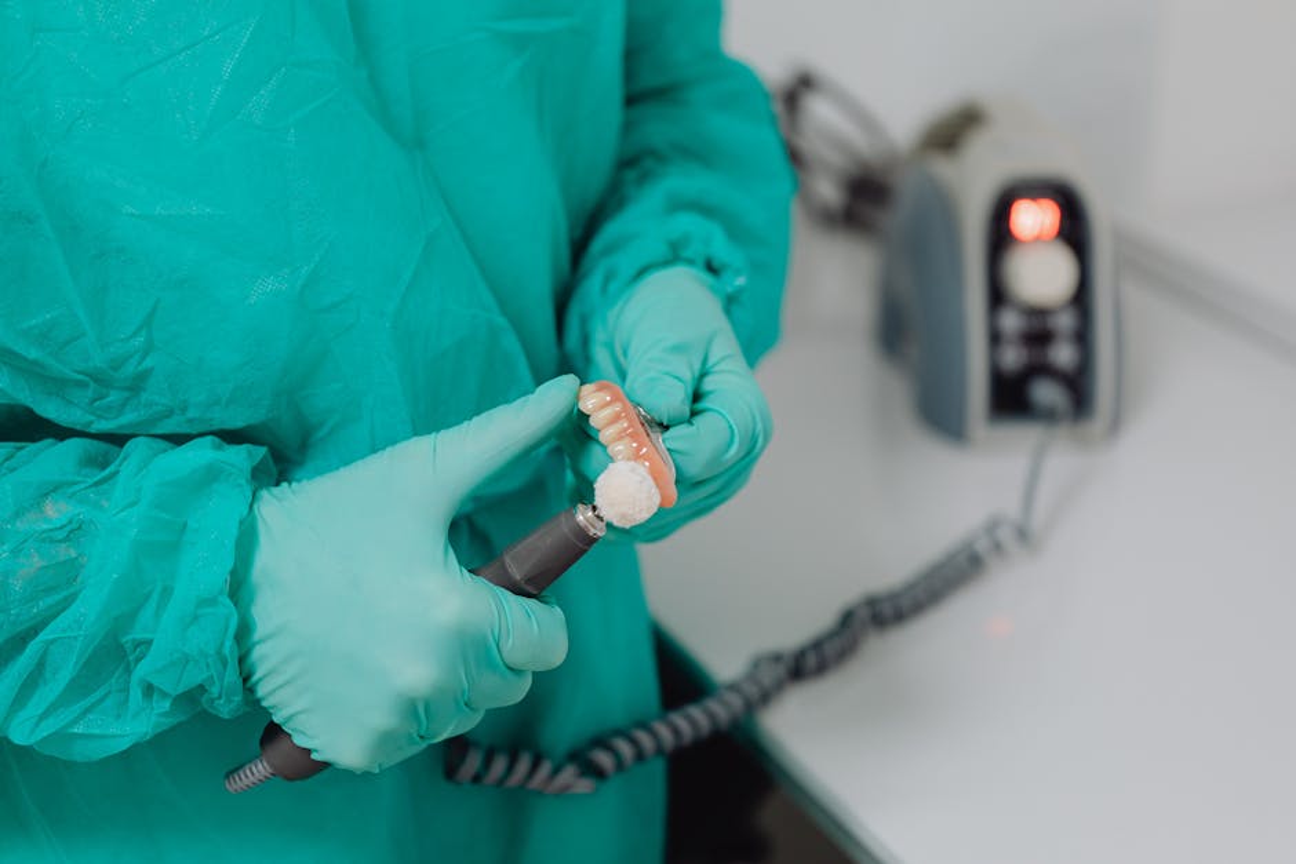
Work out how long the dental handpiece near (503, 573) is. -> 18.4 centimetres
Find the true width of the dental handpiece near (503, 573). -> 2.2 centimetres
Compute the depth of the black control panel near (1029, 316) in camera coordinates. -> 114.5 centimetres
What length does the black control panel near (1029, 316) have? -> 14.0 centimetres
